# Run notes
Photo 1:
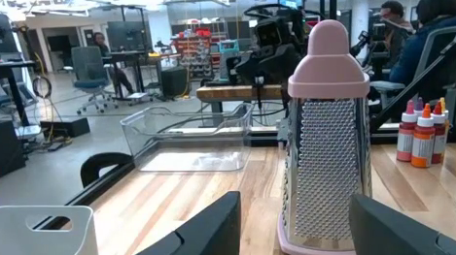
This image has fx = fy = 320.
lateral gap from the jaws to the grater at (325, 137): 4.6cm right
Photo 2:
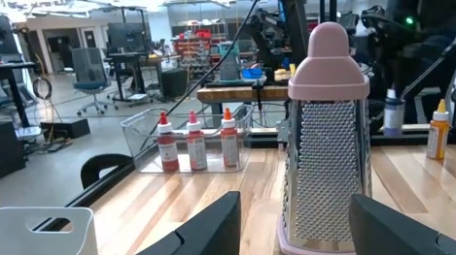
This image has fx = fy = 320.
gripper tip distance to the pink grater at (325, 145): 21.9cm
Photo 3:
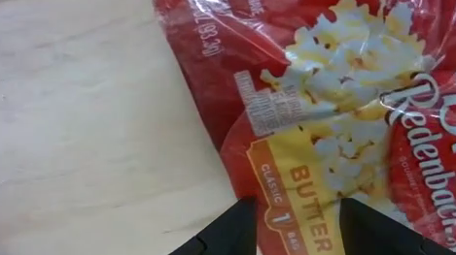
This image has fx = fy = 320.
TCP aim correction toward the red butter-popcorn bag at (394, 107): 2.6cm right; 3.8cm up
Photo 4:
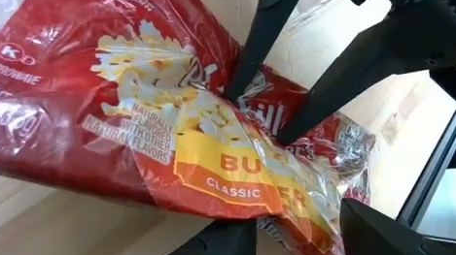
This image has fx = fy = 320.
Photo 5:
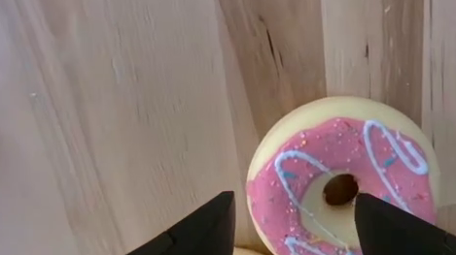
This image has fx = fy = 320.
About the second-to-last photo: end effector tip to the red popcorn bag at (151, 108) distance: 5.9cm
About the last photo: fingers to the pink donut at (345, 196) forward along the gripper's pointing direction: 3.9cm
